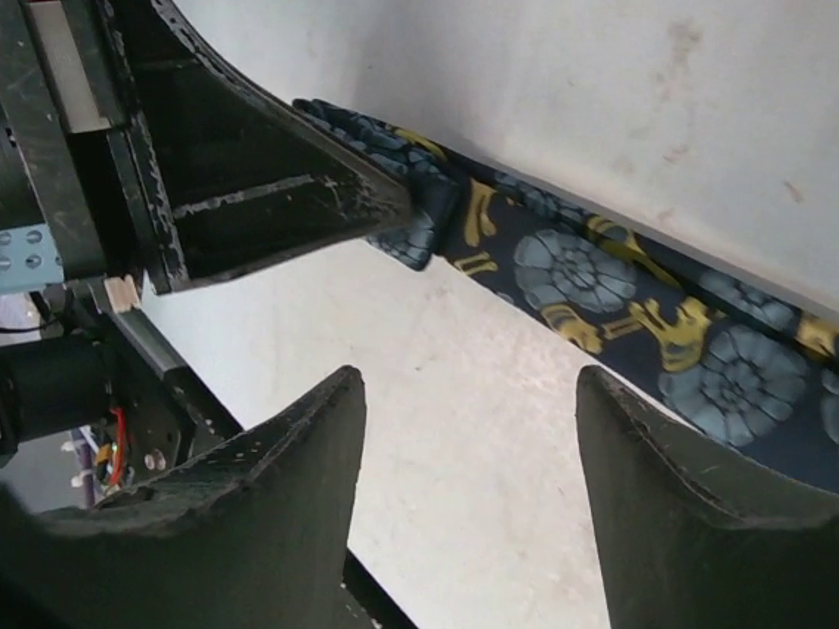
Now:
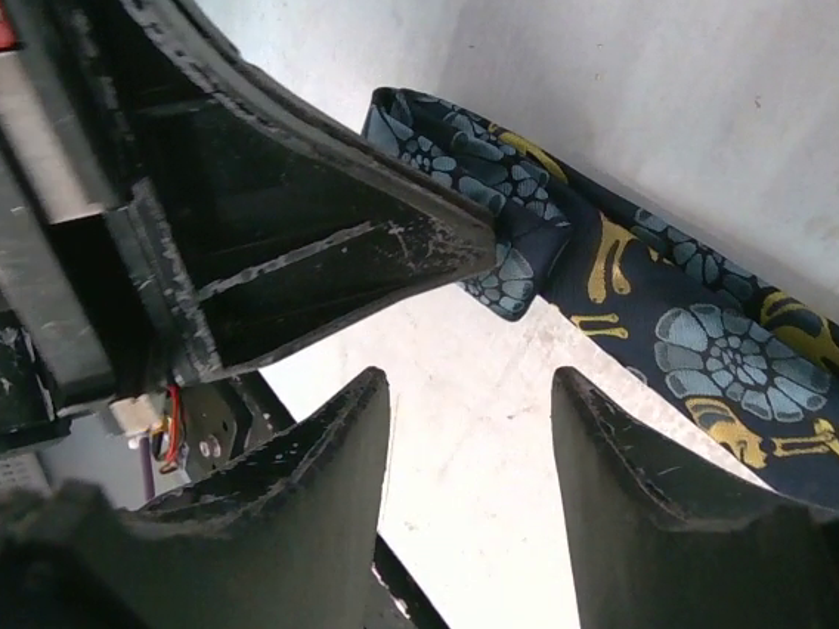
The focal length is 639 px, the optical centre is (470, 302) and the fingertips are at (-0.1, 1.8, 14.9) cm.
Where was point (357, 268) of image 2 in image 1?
[300, 214]
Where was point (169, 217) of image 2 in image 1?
[155, 147]
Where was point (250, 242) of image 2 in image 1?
[214, 184]
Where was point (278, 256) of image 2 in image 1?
[237, 191]
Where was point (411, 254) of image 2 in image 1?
[343, 206]
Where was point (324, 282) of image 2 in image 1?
[273, 224]
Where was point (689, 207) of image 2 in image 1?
[533, 164]
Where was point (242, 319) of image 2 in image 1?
[207, 247]
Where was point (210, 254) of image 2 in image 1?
[182, 192]
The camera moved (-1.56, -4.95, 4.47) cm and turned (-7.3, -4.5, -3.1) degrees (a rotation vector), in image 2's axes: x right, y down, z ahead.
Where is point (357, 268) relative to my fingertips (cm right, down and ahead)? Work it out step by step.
Match in image 1: (300, 214)
Lens distortion: small
Corrected for the turn = (300, 214) rotated by (7.3, 4.5, 3.1) degrees = (356, 124)
Shift in y = 124 − 268 = -144 px
Pixels from centre = 124 − 302 = -178 px
Depth = (focal length × move down − pixels from centre × move ahead) ÷ shift = (639 × (-4.95) − (-178) × 4.47) ÷ (-144) = (-3163.05 − (-795.66)) ÷ (-144) = -2367.39 ÷ (-144) = 16.4 cm
Right of the camera = (x − centre x) × depth ÷ focal length = (357 − 470) × 16.4 ÷ 639 = -2.9 cm
Down from the camera = (y − centre y) × depth ÷ focal length = (268 − 302) × 16.4 ÷ 639 = -0.9 cm
From the fingertips = (right, down, depth) − fingertips = (-2.9, -0.9, 16.4) − (-0.1, 1.8, 14.9) = (-2.8, -2.7, 1.5) cm
Is that point where the fingertips would close? no
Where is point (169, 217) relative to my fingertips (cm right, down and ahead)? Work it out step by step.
Match in image 1: (155, 147)
Lens distortion: small
Corrected for the turn = (155, 147) rotated by (7.3, 4.5, 3.1) degrees = (215, 49)
Shift in y = 49 − 217 = -168 px
Pixels from centre = 49 − 302 = -253 px
Depth = (focal length × move down − pixels from centre × move ahead) ÷ shift = (639 × (-4.95) − (-253) × 4.47) ÷ (-168) = (-3163.05 − (-1130.91)) ÷ (-168) = -2032.14 ÷ (-168) = 12.1 cm
Right of the camera = (x − centre x) × depth ÷ focal length = (169 − 470) × 12.1 ÷ 639 = -5.7 cm
Down from the camera = (y − centre y) × depth ÷ focal length = (217 − 302) × 12.1 ÷ 639 = -1.6 cm
From the fingertips = (right, down, depth) − fingertips = (-5.7, -1.6, 12.1) − (-0.1, 1.8, 14.9) = (-5.6, -3.4, -2.8) cm
Is that point where the fingertips would close? no
